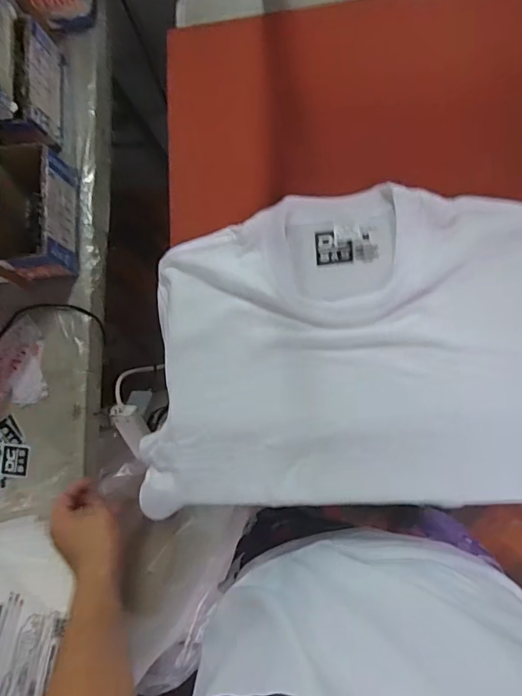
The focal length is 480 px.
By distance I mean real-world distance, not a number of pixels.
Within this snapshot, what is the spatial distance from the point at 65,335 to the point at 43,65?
0.385 m

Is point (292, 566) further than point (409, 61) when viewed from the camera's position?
No

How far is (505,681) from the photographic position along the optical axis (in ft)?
0.700

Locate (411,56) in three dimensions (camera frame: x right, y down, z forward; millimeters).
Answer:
(157, -297, 507)

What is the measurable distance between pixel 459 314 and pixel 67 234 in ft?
1.766

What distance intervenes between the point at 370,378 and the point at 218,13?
47.4 centimetres

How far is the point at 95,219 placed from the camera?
752 mm

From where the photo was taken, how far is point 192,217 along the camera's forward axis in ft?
1.771

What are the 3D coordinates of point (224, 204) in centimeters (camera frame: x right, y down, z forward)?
(-3.8, -15.5, 54.1)

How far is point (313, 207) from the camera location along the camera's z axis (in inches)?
19.74

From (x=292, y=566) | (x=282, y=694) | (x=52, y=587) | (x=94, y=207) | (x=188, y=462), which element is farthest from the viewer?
(x=94, y=207)

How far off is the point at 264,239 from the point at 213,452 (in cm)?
22.7

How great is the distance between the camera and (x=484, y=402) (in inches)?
17.93

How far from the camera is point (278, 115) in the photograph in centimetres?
54.0

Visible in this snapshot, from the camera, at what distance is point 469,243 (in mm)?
458

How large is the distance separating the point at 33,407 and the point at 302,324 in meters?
0.432

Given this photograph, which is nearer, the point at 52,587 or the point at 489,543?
the point at 52,587

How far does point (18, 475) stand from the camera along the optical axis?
685mm

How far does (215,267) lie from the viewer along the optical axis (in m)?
0.520

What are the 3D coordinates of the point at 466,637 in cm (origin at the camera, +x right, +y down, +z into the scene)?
(11.8, 16.7, 25.5)

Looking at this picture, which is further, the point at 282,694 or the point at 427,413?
the point at 427,413

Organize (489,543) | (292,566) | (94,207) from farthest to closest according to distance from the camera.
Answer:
1. (489,543)
2. (94,207)
3. (292,566)

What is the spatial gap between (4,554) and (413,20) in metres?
0.814
